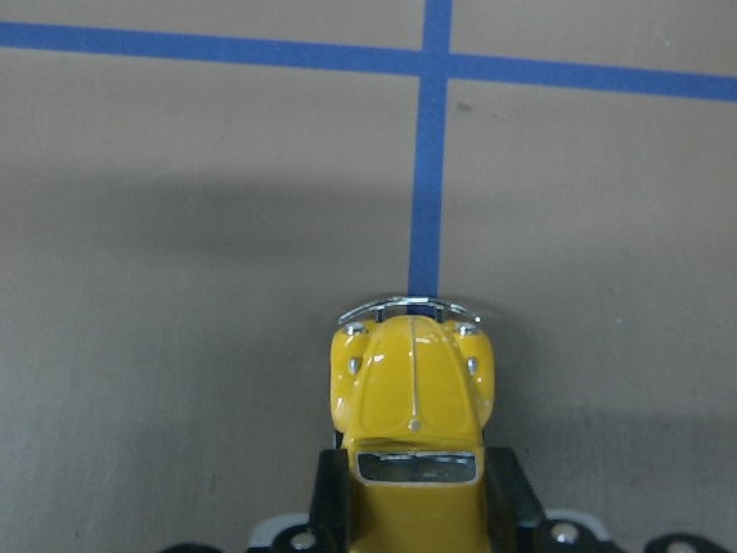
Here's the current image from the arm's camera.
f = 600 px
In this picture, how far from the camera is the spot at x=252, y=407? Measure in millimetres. 192 mm
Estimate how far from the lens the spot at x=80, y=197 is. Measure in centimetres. 20.3 cm
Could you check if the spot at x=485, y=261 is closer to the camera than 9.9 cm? No
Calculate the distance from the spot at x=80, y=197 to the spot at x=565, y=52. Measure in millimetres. 178 mm
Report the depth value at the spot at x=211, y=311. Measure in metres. 0.197 m
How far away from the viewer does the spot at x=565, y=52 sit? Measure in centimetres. 21.6 cm
